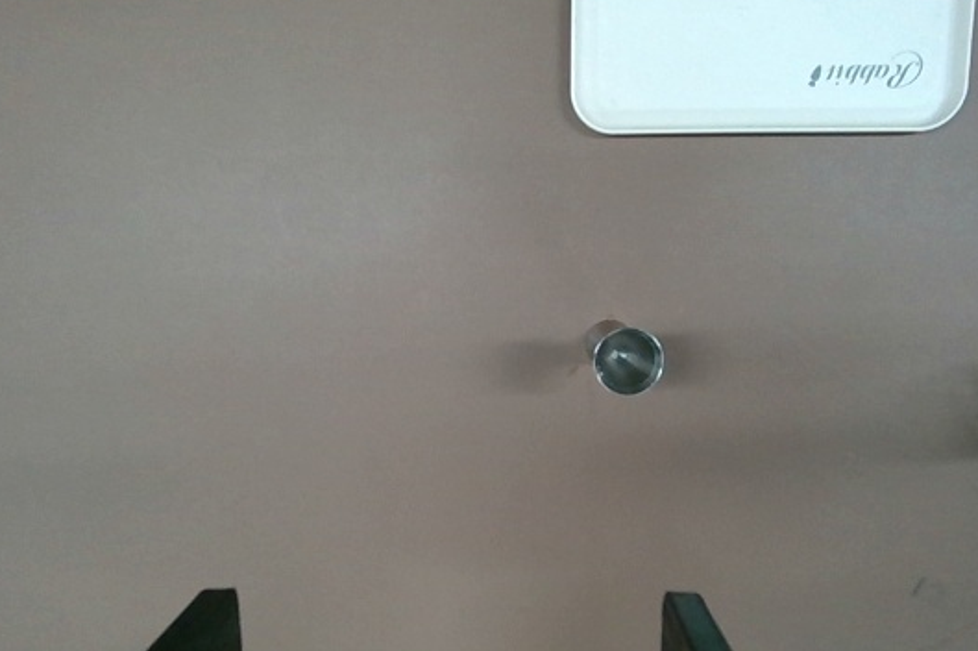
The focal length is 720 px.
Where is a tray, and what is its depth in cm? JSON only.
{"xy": [775, 19], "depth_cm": 56.3}
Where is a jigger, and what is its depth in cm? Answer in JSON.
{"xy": [625, 361], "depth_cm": 50.0}
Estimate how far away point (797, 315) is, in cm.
59.6
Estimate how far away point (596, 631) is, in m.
0.645
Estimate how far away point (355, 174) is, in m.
0.600
